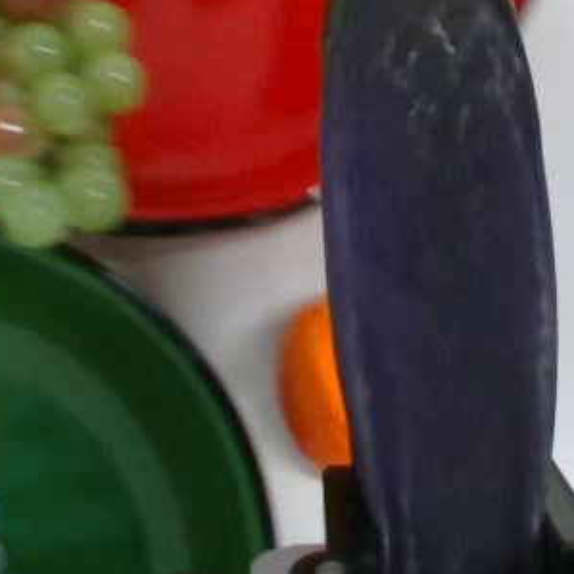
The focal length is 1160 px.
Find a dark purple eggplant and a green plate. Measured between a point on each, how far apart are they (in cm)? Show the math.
Dark purple eggplant: at (442, 300), depth ≈ 16.5 cm
Green plate: at (4, 511), depth ≈ 34.9 cm
Offset across the image ≈ 11.3 cm
Depth offset = 34.9 − 16.5 = 18.4 cm
Total distance = √(offset across the image² + depth offset²) = √(11.3² + 18.4²) = 21.6 cm
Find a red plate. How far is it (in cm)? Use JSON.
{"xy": [215, 108], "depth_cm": 37.7}
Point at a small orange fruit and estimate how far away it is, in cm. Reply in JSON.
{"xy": [311, 386], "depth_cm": 32.2}
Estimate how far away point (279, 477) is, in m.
0.357
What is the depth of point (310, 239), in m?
0.374
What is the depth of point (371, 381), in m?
0.169
